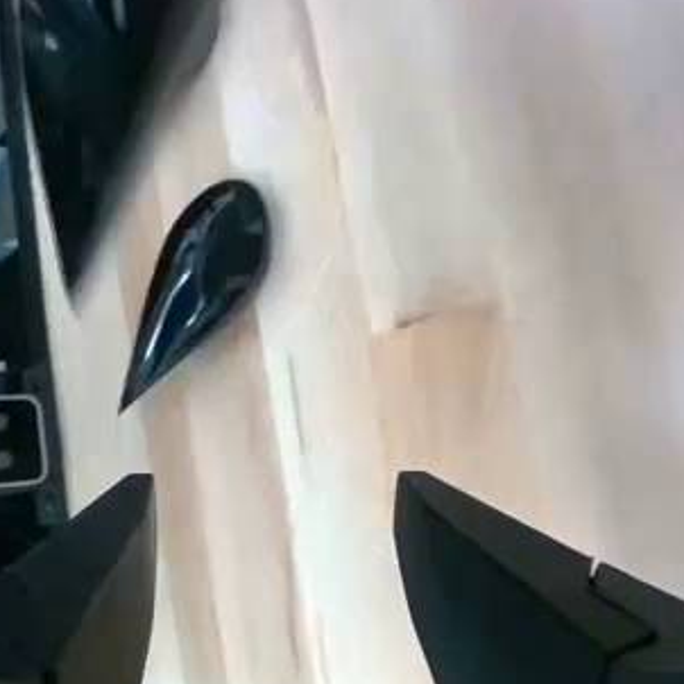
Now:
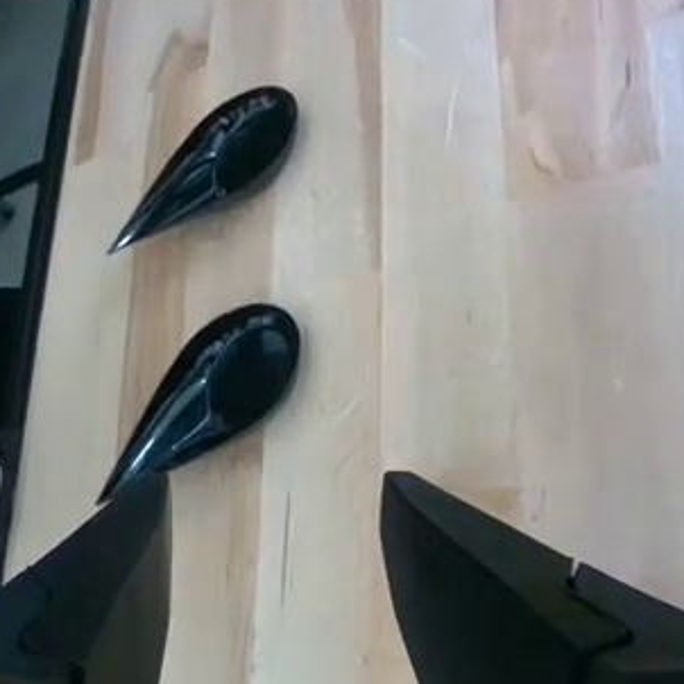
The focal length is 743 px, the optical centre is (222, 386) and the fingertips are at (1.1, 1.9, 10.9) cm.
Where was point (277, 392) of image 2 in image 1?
[258, 261]
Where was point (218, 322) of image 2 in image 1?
[191, 208]
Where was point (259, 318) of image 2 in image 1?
[224, 196]
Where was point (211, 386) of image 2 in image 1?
[199, 271]
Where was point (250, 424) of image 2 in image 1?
[240, 298]
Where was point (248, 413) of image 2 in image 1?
[236, 288]
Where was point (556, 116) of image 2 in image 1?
out of view
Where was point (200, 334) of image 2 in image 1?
[177, 223]
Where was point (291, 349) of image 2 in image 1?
[260, 222]
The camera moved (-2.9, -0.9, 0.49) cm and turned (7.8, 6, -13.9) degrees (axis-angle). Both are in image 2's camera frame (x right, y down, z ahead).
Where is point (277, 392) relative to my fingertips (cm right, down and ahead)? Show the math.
In image 1: (258, 261)
Lens distortion: small
Without the rotation = (258, 261) rotated by (-7.8, -6, 13.9) degrees = (197, 365)
Parallax in x = 197 − 277 = -80 px
Pixels from centre = 197 − 222 = -25 px
Depth = (focal length × move right − pixels from centre × move ahead) ÷ parallax = (743 × (-2.9) − (-25) × 0.49) ÷ (-80) = (-2154.7 − (-12.25)) ÷ (-80) = -2142.45 ÷ (-80) = 26.8 cm
Right of the camera = (x − centre x) × depth ÷ focal length = (277 − 222) × 26.8 ÷ 743 = 2.0 cm
Down from the camera = (y − centre y) × depth ÷ focal length = (392 − 386) × 26.8 ÷ 743 = 0.2 cm
Offset = (right, down, depth) − fingertips = (2.0, 0.2, 26.8) − (1.1, 1.9, 10.9) = (0.9, -1.7, 15.9) cm
Between the fingers? no
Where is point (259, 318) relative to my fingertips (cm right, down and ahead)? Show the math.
In image 1: (224, 196)
Lens distortion: small
Without the rotation = (224, 196) rotated by (-7.8, -6, 13.9) degrees = (180, 296)
Parallax in x = 180 − 259 = -79 px
Pixels from centre = 180 − 222 = -42 px
Depth = (focal length × move right − pixels from centre × move ahead) ÷ parallax = (743 × (-2.9) − (-42) × 0.49) ÷ (-79) = (-2154.7 − (-20.58)) ÷ (-79) = -2134.12 ÷ (-79) = 27.0 cm
Right of the camera = (x − centre x) × depth ÷ focal length = (259 − 222) × 27.0 ÷ 743 = 1.3 cm
Down from the camera = (y − centre y) × depth ÷ focal length = (318 − 386) × 27.0 ÷ 743 = -2.5 cm
Offset = (right, down, depth) − fingertips = (1.3, -2.5, 27.0) − (1.1, 1.9, 10.9) = (0.2, -4.4, 16.1) cm
Between the fingers? no
